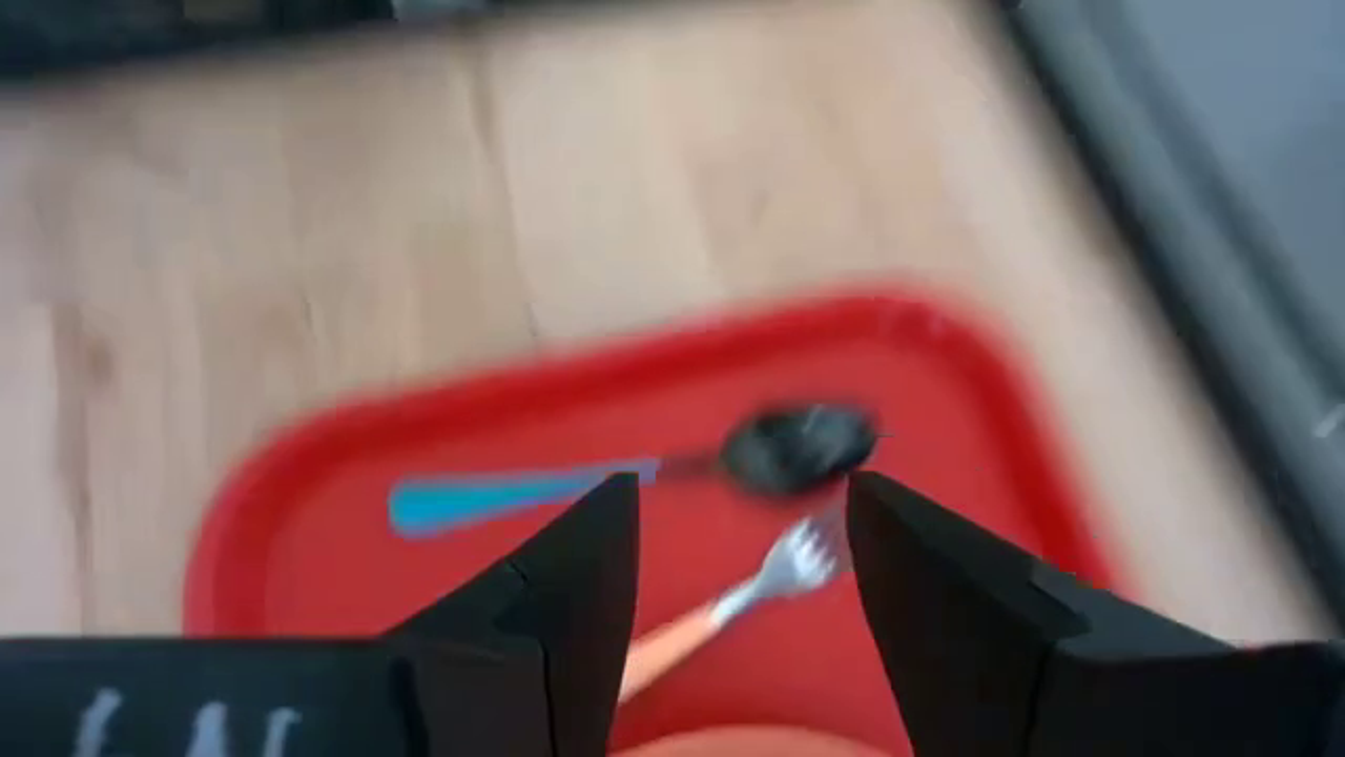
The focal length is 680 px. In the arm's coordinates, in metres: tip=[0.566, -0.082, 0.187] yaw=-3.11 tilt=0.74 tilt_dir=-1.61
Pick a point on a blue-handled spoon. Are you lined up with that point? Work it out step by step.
Blue-handled spoon: pixel (551, 490)
Spot straight below the gripper: (673, 591)
Gap right in the picture ≈ -0.052 m
Gap up in the picture ≈ 0.041 m
Picture right, in the arm's axes = (cos(yaw), sin(yaw)) = (cos(-3.11), sin(-3.11)) = (-1.000, -0.032)
Picture up, in the arm's axes = (-sin(yaw), cos(yaw)) = (0.032, -1.000)
Move = gap right × picture right + gap up × picture up = -0.052 × (-1.000, -0.032) + 0.041 × (0.032, -1.000) = (0.053, -0.039) m
Target = tip + move = (0.566, -0.082) + (0.053, -0.039) = (0.619, -0.121) m
Length of the move = √(0.053² + (-0.039)²) = 0.066 m
Lined up (within 0.02 m)? 0.066 ≥ 0.02, so no
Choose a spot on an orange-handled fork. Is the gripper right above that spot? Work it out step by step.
Orange-handled fork: pixel (734, 596)
Spot straight below the gripper: (673, 591)
Gap right in the picture ≈ 0.025 m
Gap up in the picture ≈ -0.002 m
Picture right, in the arm's axes = (cos(yaw), sin(yaw)) = (cos(-3.11), sin(-3.11)) = (-1.000, -0.032)
Picture up, in the arm's axes = (-sin(yaw), cos(yaw)) = (0.032, -1.000)
Move = gap right × picture right + gap up × picture up = 0.025 × (-1.000, -0.032) + (-0.002) × (0.032, -1.000) = (-0.025, 0.001) m
Target = tip + move = (0.566, -0.082) + (-0.025, 0.001) = (0.541, -0.081) m
Length of the move = √((-0.025)² + 0.001²) = 0.025 m
Lined up (within 0.02 m)? 0.025 ≥ 0.02, so no
